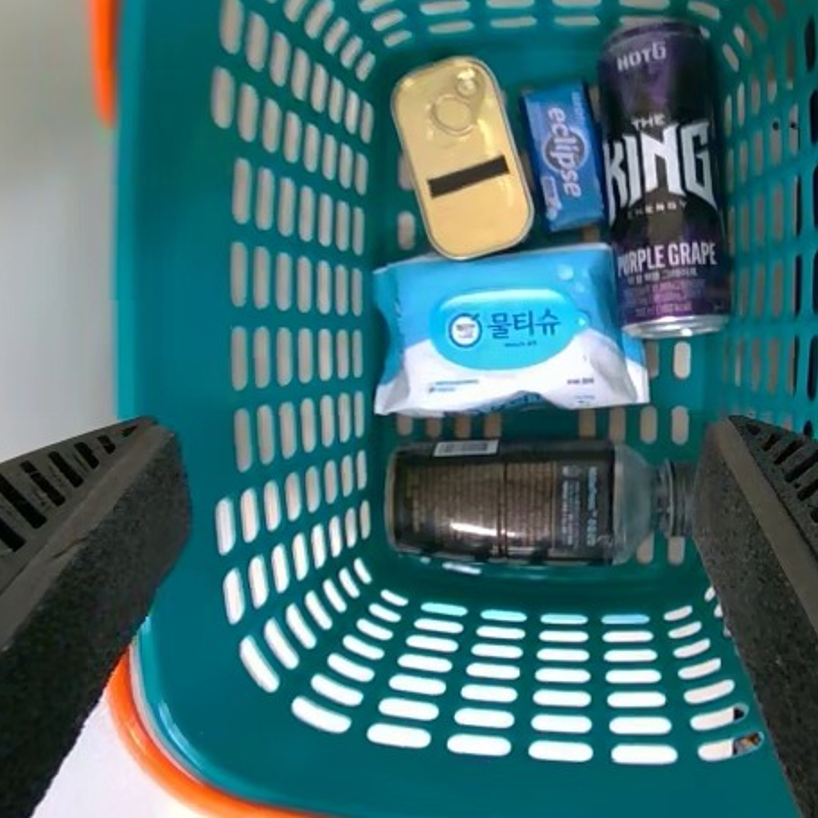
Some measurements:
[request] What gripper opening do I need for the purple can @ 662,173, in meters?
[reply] 0.057 meters
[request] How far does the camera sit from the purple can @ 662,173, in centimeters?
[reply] 34.0 centimeters
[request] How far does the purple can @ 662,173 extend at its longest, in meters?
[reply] 0.155 meters
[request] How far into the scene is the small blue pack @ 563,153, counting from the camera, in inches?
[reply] 15.1 inches
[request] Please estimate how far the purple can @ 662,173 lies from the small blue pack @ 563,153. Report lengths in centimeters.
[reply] 6.5 centimeters
